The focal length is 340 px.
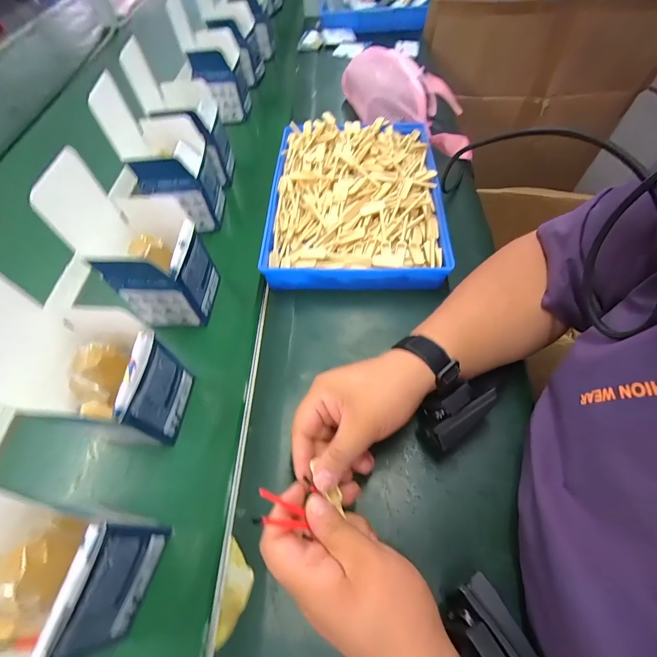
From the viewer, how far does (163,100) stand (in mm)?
501

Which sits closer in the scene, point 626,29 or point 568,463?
point 568,463

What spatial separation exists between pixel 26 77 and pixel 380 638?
3.870ft

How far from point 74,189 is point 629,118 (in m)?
1.423

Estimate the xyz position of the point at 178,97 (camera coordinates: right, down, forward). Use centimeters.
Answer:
(-22.3, -34.4, 50.1)

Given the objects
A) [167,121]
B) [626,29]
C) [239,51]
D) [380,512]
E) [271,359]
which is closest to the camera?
[380,512]

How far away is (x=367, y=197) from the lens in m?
0.459

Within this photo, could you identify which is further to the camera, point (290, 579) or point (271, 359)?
point (271, 359)

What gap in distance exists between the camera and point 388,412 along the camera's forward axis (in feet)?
0.889

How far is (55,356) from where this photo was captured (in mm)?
295

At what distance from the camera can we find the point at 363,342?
0.386 m

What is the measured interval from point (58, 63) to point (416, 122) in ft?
2.846

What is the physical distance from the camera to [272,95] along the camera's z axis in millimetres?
793

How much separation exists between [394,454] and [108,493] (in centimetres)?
28.0

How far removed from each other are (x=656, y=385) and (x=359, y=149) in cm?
44.7

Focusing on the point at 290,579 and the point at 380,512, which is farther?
the point at 380,512

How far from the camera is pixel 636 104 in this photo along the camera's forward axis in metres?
0.967

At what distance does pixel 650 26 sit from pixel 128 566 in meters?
1.335

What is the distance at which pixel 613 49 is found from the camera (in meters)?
0.806

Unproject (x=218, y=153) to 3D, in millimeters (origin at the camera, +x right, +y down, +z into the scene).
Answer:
(-169, -267, 516)

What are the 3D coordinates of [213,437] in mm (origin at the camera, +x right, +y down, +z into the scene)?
(-147, 140, 432)

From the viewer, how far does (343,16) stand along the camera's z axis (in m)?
0.784

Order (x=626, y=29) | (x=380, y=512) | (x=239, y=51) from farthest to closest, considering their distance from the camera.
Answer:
(x=626, y=29)
(x=239, y=51)
(x=380, y=512)
